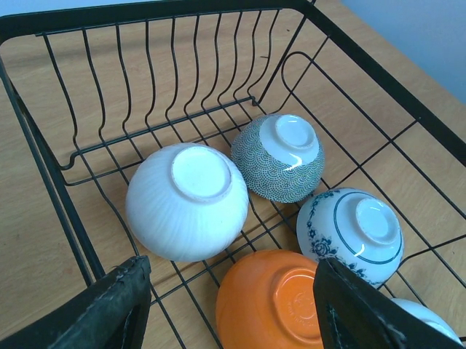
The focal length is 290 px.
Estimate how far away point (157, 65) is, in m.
0.425
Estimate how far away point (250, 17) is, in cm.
57.0
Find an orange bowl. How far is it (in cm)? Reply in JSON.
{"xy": [266, 307], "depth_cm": 21.4}
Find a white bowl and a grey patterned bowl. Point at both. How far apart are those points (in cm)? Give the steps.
White bowl: pixel (186, 196), depth: about 23.0 cm
Grey patterned bowl: pixel (277, 153), depth: about 29.9 cm
Difference across the image: about 9.4 cm
Depth difference = 29.9 - 23.0 = 6.9 cm
Straight-line distance = sqrt(difference across the image^2 + depth difference^2) = sqrt(9.4^2 + 6.9^2) = 11.7 cm
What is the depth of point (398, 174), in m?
0.443
